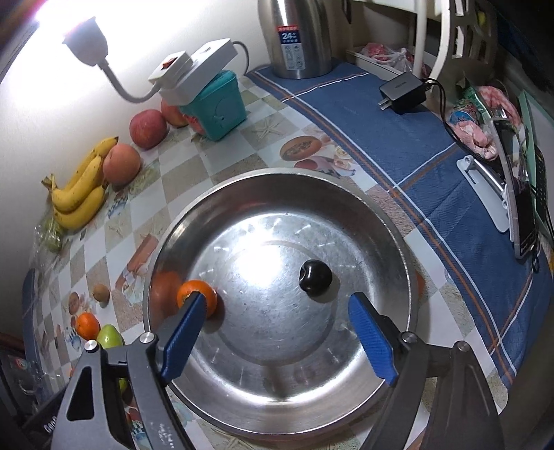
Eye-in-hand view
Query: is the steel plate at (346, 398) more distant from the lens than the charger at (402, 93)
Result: no
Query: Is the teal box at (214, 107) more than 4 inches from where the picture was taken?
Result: yes
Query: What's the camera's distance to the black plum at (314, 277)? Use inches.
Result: 6.3
